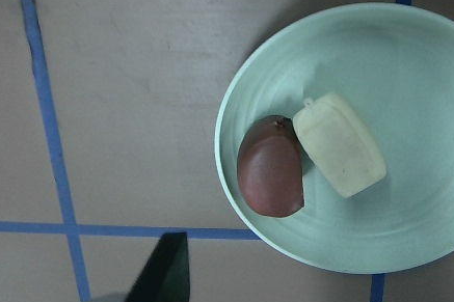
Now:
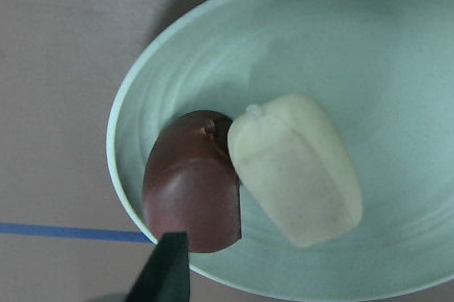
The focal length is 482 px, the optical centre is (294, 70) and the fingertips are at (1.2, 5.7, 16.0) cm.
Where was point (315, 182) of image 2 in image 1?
[351, 143]
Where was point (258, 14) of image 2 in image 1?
[306, 45]
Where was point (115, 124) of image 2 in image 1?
[221, 120]
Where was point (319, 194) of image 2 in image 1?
[354, 152]
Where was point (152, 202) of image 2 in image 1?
[244, 171]
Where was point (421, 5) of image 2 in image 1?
[407, 30]
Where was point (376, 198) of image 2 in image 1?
[400, 182]
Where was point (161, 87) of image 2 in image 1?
[247, 99]
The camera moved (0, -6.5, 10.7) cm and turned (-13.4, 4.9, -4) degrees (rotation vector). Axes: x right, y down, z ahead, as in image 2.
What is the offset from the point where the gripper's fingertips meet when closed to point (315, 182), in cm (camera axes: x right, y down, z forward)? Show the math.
Match in image 1: (351, 143)
Lens distortion: small
Corrected for the turn = (351, 143) rotated by (13.4, -4.9, 4) degrees = (308, 32)
Shift in y = 32 - 182 = -150 px
Pixels from centre = 32 - 70 = -38 px
Depth = (focal length × move down - pixels from centre × move ahead) / shift = (482 × (-6.5) - (-38) × 10.7) / (-150) = (-3133 - (-406.6)) / (-150) = -2726.4 / (-150) = 18.2 cm
Right of the camera = (x - centre x) × depth / focal length = (315 - 294) × 18.2 / 482 = 0.8 cm
Down from the camera = (y - centre y) × depth / focal length = (182 - 70) × 18.2 / 482 = 4.2 cm
From the fingertips = (right, down, depth) - fingertips = (0.8, 4.2, 18.2) - (1.2, 5.7, 16.0) = (-0.4, -1.5, 2.2) cm
Would closing now pinch that exact spot? no
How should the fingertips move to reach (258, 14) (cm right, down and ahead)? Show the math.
Match in image 1: (306, 45)
Lens distortion: small
Corrected for the turn = (306, 45) rotated by (13.4, -4.9, 4) degrees = (270, -72)
Shift in y = -72 - 14 = -86 px
Pixels from centre = -72 - 70 = -142 px
Depth = (focal length × move down - pixels from centre × move ahead) / shift = (482 × (-6.5) - (-142) × 10.7) / (-86) = (-3133 - (-1519.4)) / (-86) = -1613.6 / (-86) = 18.8 cm
Right of the camera = (x - centre x) × depth / focal length = (258 - 294) × 18.8 / 482 = -1.4 cm
Down from the camera = (y - centre y) × depth / focal length = (14 - 70) × 18.8 / 482 = -2.2 cm
From the fingertips = (right, down, depth) - fingertips = (-1.4, -2.2, 18.8) - (1.2, 5.7, 16.0) = (-2.6, -7.9, 2.8) cm
Would closing now pinch that exact spot? no
